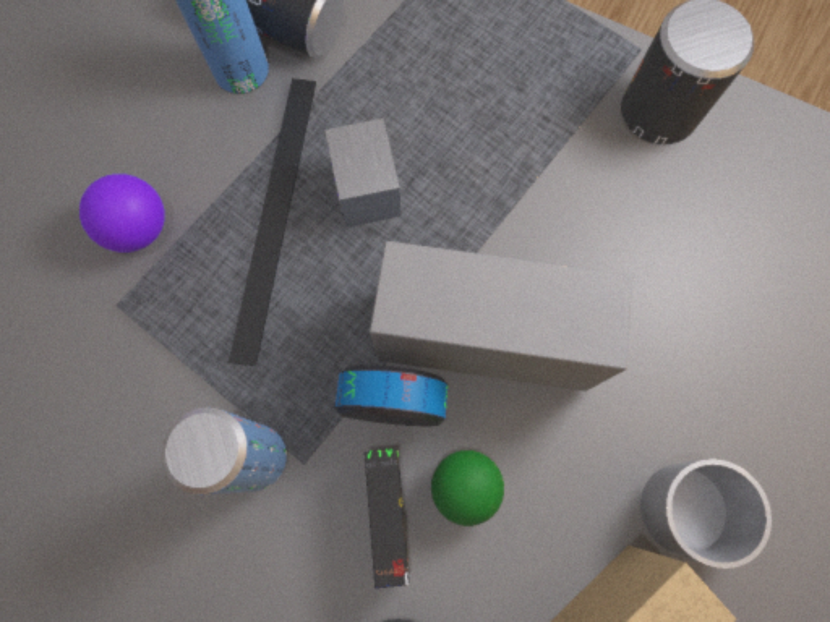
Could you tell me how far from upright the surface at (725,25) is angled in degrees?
about 90°

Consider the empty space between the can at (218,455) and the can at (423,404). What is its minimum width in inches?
about 2.0 in

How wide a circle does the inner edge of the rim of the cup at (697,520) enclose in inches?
about 2.6 in

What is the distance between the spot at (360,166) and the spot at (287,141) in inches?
about 4.2 in

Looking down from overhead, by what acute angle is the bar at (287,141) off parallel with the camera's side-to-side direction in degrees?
about 82°

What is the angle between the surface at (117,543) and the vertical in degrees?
about 90°

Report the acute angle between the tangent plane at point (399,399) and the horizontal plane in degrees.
about 11°

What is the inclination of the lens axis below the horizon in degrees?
about 75°

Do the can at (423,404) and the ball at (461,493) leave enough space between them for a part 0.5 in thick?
yes

